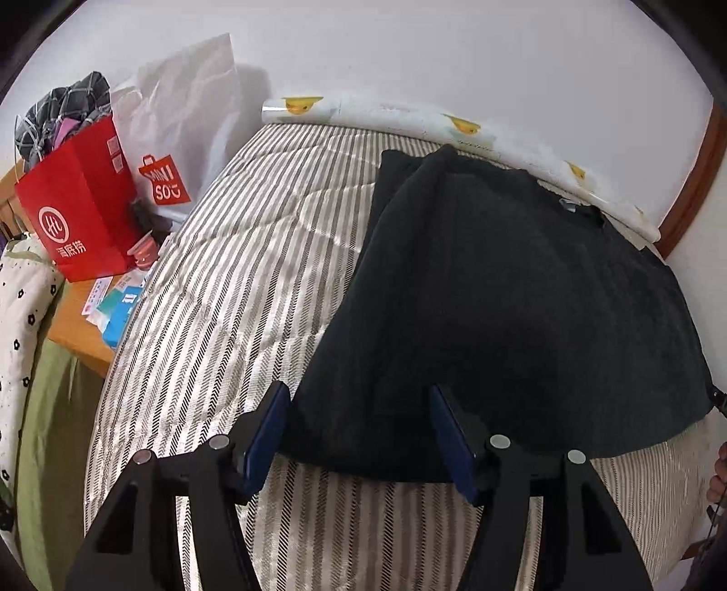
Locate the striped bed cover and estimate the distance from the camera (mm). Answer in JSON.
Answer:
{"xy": [218, 282], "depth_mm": 165}

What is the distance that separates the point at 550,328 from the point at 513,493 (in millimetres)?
135

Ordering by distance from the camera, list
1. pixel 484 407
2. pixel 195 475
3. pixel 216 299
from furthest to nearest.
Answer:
pixel 216 299 → pixel 484 407 → pixel 195 475

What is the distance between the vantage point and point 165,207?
13.94 inches

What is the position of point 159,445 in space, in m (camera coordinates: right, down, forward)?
(-0.102, 0.070, 0.102)

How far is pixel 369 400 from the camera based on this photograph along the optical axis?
0.394 ft

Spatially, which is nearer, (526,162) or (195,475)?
(195,475)

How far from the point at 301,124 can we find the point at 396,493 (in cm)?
43.4

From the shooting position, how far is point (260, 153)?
27.2cm

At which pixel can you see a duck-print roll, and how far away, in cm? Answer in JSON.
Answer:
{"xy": [409, 118], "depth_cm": 32.2}

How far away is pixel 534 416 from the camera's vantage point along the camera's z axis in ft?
0.398

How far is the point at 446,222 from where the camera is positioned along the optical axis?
0.188 meters

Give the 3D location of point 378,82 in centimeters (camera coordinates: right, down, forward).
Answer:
(3.0, -34.8, 31.7)

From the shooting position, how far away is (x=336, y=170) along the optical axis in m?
0.259

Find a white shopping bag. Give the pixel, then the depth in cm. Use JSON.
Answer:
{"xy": [182, 137], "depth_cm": 26.9}

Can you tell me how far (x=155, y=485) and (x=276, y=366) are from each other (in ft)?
0.304

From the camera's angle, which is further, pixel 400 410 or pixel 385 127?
pixel 385 127

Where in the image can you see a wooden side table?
[77, 318]

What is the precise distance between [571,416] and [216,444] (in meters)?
0.177

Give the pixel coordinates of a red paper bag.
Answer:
(82, 209)

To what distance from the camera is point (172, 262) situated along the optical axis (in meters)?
0.171

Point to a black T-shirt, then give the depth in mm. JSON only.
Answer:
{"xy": [500, 282], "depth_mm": 165}

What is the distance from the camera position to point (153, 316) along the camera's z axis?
144 mm
